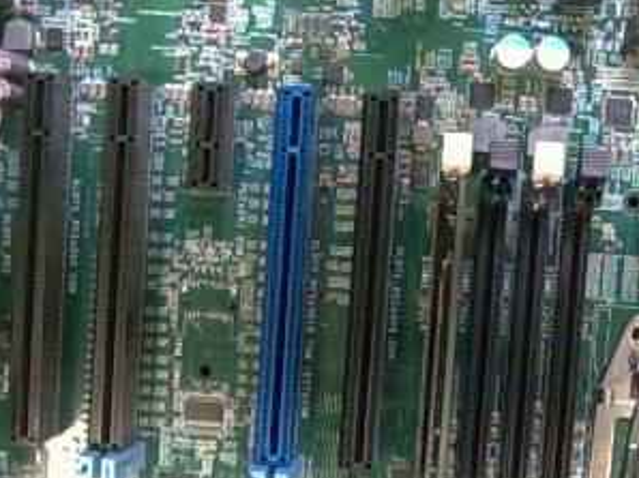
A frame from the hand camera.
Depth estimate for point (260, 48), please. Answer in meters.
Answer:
About 0.210 meters.
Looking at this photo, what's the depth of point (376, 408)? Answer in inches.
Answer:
About 7.9 inches.
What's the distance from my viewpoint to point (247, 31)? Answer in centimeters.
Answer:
About 21.1 centimeters.
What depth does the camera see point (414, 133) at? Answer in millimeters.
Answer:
About 206 millimeters.
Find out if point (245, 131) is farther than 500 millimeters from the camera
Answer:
No.
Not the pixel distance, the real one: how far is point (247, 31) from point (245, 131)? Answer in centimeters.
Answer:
About 2.4 centimeters.
